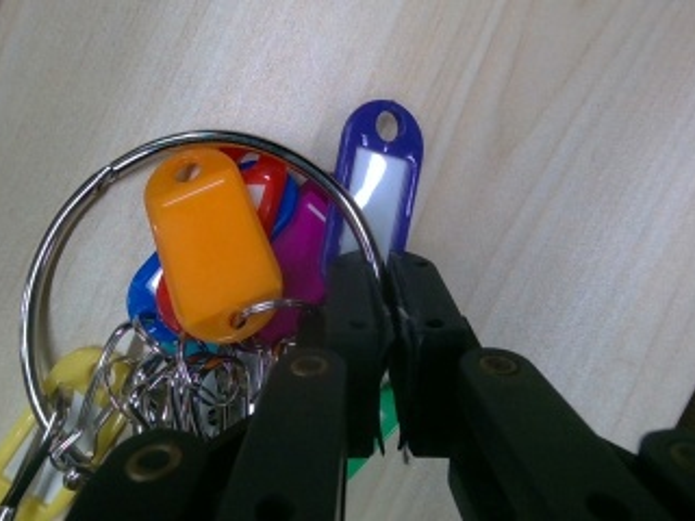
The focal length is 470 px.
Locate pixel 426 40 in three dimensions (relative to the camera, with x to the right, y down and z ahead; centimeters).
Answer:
(1.9, -5.3, 11.4)

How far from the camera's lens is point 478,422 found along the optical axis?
0.214 ft

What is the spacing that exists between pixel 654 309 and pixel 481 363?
0.076 meters

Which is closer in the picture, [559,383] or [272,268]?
[272,268]

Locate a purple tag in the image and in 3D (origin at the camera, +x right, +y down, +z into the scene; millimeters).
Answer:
(376, 179), at (6, -18, 102)

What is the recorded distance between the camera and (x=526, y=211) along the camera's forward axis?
11.9cm

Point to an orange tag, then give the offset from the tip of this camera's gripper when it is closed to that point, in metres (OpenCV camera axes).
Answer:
[209, 244], offset (-0.034, -0.011, -0.020)

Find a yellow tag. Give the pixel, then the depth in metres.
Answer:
(70,372), 0.112 metres

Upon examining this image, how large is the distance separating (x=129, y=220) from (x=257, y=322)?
1.81 inches

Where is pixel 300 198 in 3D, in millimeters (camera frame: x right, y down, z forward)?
(-9, -12, 91)

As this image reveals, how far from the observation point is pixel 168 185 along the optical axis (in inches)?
3.93

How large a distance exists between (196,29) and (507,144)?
8.0 centimetres

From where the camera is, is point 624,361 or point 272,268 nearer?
point 272,268

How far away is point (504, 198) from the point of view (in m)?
0.118

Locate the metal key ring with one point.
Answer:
(46, 255)

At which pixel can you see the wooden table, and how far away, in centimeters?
(613, 163), 11.9 centimeters

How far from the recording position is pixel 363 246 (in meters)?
0.089

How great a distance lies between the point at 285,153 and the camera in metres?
0.098

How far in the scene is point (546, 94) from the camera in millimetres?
117

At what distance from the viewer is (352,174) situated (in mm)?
103

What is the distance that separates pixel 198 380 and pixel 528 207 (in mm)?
87
